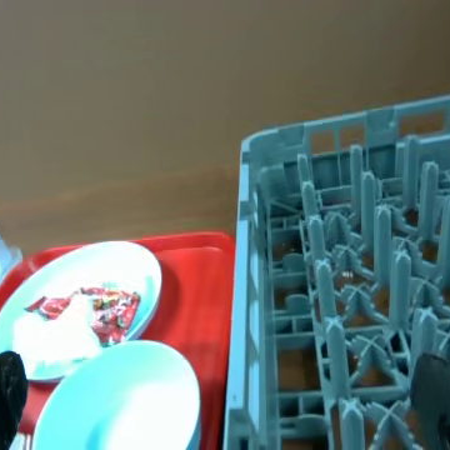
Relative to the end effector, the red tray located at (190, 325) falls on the left.
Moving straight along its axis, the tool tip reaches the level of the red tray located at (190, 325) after 24.0 centimeters.
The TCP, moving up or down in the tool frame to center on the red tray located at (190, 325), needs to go 17.8 centimeters down.
